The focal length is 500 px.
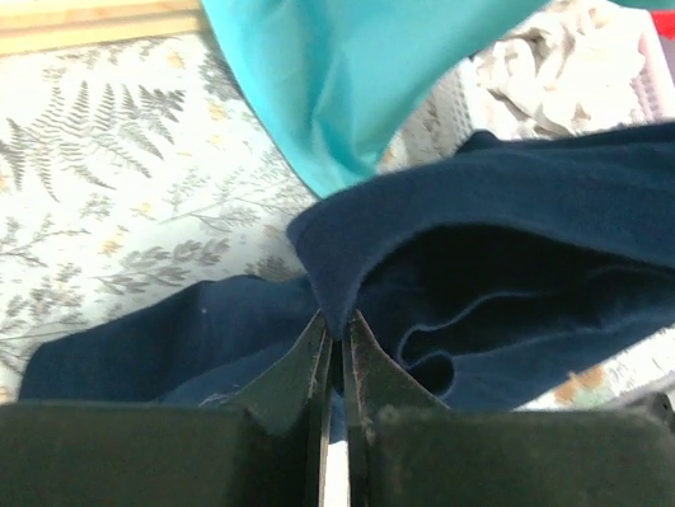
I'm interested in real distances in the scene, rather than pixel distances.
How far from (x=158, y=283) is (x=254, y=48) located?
0.737ft

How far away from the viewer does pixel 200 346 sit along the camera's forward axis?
1.231 feet

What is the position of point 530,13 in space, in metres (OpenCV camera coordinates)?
(0.093, -0.115, 0.235)

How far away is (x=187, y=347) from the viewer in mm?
376

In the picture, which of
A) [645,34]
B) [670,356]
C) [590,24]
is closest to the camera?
[590,24]

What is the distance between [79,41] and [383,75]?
261 mm

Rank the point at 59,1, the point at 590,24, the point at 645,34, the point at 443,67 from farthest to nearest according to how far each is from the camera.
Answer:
the point at 645,34
the point at 590,24
the point at 59,1
the point at 443,67

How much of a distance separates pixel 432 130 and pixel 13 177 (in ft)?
1.273

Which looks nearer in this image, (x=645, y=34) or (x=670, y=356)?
(x=645, y=34)

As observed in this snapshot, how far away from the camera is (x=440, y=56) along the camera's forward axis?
28.8cm

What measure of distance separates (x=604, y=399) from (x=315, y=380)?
54.4 centimetres

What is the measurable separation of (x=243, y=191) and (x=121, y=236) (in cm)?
10.9

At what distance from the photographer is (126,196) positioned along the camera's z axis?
41.0cm

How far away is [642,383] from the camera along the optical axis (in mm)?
551

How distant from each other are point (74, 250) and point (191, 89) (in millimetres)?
174

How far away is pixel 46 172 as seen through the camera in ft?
1.289

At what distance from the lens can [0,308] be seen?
1.189 ft

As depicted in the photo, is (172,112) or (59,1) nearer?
(59,1)

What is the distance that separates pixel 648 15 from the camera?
524mm

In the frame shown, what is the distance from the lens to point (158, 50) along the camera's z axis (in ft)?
1.462

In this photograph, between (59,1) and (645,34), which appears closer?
(59,1)

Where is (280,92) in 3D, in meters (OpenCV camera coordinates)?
(-0.052, -0.148, 0.456)

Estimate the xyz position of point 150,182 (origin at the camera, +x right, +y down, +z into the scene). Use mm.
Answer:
(-157, -60, 418)
